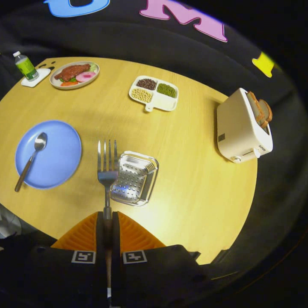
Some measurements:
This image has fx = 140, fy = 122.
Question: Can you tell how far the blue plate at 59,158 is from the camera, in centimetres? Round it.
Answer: 30

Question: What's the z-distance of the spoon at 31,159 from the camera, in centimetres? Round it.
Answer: 26

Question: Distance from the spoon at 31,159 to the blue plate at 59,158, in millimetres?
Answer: 82

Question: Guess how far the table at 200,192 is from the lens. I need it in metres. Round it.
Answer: 0.36

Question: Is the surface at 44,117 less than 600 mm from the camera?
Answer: yes

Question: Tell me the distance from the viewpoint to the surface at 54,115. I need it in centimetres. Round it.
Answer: 34

